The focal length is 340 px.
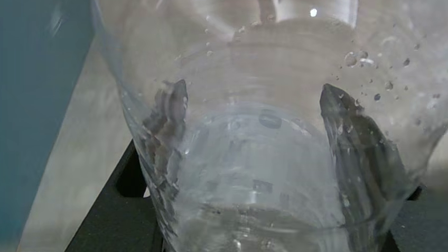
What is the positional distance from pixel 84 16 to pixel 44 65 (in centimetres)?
22.3

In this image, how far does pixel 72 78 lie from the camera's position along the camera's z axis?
1.581ft

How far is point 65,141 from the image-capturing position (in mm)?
389

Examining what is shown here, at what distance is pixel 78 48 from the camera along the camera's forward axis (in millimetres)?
534

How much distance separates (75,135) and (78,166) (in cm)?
5.7

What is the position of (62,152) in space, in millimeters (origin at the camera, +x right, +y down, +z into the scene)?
(-174, 29, 372)

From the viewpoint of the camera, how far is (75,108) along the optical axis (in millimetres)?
446

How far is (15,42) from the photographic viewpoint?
1.037ft

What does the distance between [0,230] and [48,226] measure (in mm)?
35

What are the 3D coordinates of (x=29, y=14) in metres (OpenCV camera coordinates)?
(-0.204, -0.117, 0.353)

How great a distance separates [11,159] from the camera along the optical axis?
0.967 ft

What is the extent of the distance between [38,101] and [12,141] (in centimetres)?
7.0

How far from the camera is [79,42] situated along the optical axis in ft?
1.759

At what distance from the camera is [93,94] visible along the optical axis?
47.1 centimetres

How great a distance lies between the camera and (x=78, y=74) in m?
0.512

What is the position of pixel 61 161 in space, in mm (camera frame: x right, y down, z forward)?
(-170, 37, 360)
